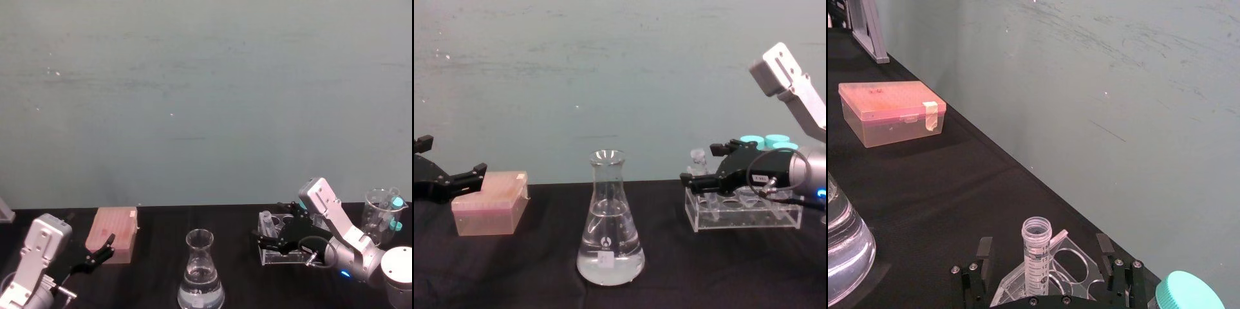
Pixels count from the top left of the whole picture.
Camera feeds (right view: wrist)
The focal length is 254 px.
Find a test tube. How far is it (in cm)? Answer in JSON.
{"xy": [1036, 254], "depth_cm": 15.3}
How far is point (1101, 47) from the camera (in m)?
0.61
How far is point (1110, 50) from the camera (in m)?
0.61
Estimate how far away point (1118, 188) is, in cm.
69.4
